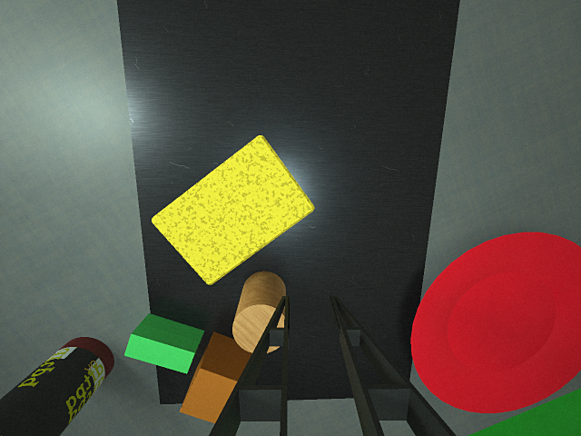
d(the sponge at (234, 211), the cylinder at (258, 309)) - 80 mm
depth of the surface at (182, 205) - 205 mm
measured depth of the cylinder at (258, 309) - 197 mm
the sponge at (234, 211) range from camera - 208 mm
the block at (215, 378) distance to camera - 223 mm
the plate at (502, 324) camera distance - 280 mm
